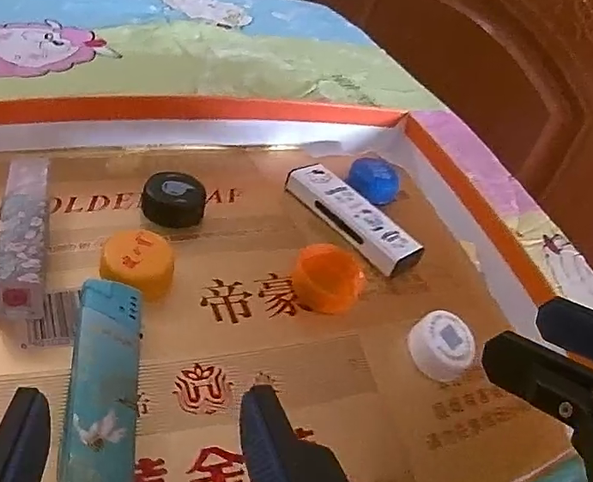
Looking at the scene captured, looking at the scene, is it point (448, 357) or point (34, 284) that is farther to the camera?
point (448, 357)

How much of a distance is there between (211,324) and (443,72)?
27.84 inches

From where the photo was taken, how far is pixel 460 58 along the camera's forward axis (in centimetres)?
74.7

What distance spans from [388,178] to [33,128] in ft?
0.634

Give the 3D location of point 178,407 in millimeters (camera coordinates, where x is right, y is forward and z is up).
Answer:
(-39, 170, -57)

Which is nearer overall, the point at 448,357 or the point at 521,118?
the point at 448,357

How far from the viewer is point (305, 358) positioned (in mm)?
203

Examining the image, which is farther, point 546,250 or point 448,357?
point 546,250

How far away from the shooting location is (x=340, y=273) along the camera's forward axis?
22.7 cm

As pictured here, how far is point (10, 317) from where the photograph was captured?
0.166 metres

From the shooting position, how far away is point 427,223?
30.1cm

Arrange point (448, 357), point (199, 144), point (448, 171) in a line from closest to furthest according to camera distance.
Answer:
point (448, 357)
point (199, 144)
point (448, 171)

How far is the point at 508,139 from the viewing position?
0.695 meters

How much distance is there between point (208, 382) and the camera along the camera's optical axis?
180 millimetres

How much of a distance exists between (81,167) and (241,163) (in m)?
0.087

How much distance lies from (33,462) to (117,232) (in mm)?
124

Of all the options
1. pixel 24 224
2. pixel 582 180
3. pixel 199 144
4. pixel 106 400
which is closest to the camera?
pixel 106 400

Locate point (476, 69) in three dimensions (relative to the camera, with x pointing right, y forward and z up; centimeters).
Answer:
(27.9, 72.3, 24.8)

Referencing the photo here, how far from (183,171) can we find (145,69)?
0.126 meters

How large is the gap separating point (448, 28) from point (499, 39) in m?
0.106

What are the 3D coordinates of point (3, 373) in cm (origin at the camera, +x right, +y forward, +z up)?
(-9.6, 15.2, -4.5)

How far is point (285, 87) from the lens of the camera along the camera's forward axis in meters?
0.385

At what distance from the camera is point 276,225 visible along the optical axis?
0.839ft
